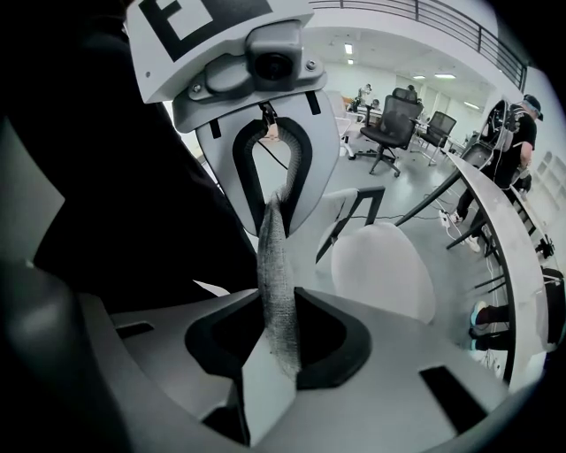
Depth reading at point <368, 184>? Roughly is fine.
1344 millimetres

How far back from the lens is point <386, 195>? Roughly is fine.
1214 millimetres

Q: distance between point <338, 188> and point <244, 216>? Roughly is fine.
1447 millimetres

